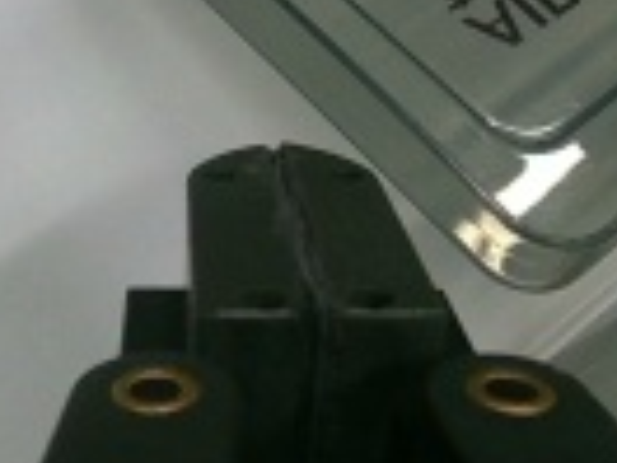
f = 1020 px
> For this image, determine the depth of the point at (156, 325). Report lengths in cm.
It's 9.3 cm away.
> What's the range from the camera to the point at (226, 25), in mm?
About 144 mm.
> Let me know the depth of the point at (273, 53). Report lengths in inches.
Somewhere near 5.6 in.
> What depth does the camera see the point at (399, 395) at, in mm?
Estimated at 85 mm.
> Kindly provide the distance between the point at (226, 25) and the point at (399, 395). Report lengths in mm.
Looks like 76 mm.
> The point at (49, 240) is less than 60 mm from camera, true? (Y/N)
N
